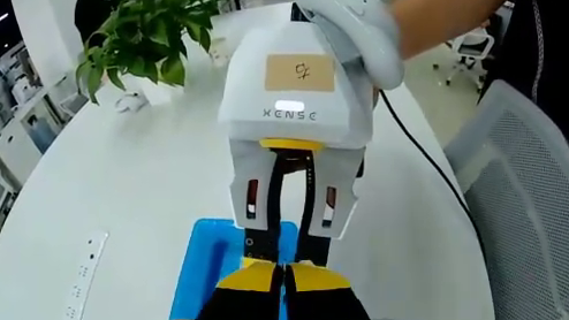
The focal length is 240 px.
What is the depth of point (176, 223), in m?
0.332
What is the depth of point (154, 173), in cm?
41.6
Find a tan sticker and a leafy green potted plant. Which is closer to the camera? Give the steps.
Tan sticker: at (290, 71), depth ≈ 8.6 cm
Leafy green potted plant: at (139, 43), depth ≈ 43.1 cm
Depths: 8.6 < 43.1
Answer: tan sticker
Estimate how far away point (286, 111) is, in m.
0.085
